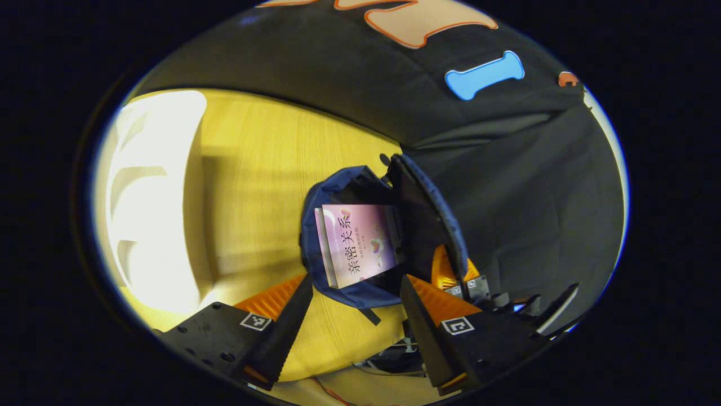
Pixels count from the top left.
Find the depth of the surface at (288, 151). In centimetres, please. 36.2 centimeters.
Out of the surface at (386, 323) and the surface at (260, 300), which is closer in? The surface at (260, 300).
Depth-wise, the surface at (357, 246) or the surface at (325, 177): which comes first? The surface at (357, 246).
Depth reading at the surface at (322, 158) in centimetres? 41.6 centimeters.
How far does the surface at (375, 181) lie from the point of view of this shot in centimetres? 41.3 centimeters.
